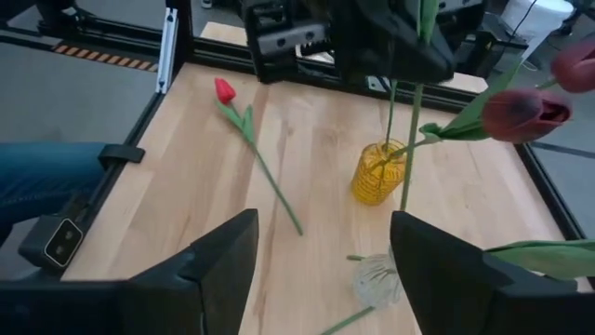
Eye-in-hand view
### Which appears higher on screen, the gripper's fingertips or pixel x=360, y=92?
Pixel x=360, y=92 is higher in the shot.

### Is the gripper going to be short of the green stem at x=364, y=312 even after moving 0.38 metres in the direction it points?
No

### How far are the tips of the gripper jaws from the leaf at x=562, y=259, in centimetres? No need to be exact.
roughly 15 centimetres

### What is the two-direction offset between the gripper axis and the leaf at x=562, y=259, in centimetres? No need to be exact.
To line the gripper up with the leaf at x=562, y=259 in its own frame, it should move 14 centimetres to the right and 5 centimetres down.

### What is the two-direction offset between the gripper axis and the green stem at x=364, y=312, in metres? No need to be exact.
Go 0.07 metres to the right and 0.24 metres down.

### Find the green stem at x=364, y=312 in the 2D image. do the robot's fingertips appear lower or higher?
In the 2D image, the robot's fingertips appear higher than the green stem at x=364, y=312.

